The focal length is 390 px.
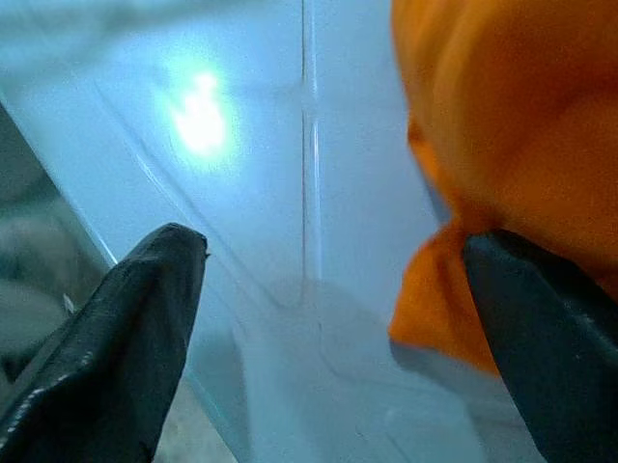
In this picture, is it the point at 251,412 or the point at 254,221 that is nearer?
the point at 251,412

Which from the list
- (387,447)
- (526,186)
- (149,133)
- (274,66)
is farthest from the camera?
(274,66)

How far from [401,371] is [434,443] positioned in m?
0.020

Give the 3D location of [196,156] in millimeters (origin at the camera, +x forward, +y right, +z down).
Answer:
(158, -44, -29)

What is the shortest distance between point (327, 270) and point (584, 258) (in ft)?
0.250

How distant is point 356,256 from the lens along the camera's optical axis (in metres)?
0.137

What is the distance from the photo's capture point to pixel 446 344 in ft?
0.363

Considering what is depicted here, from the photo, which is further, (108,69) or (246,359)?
(108,69)

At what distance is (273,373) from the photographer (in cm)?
11.7

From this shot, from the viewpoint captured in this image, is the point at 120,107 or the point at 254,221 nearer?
the point at 254,221

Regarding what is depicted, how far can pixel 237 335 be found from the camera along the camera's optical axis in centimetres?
12.2

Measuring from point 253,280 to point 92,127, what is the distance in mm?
99

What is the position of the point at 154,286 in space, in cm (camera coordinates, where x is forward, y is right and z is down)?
(6.8, -2.6, 1.0)

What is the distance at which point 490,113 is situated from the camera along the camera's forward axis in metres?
0.074

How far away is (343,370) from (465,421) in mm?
36

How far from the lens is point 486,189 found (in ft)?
0.272

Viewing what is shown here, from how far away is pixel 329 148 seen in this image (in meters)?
0.163

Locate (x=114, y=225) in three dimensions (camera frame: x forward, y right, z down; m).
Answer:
(0.142, -0.069, -0.001)

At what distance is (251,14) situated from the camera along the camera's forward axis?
205 millimetres

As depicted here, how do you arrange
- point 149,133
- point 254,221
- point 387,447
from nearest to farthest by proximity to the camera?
point 387,447 → point 254,221 → point 149,133

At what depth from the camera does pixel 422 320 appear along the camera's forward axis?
113 millimetres

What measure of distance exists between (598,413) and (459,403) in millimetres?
56
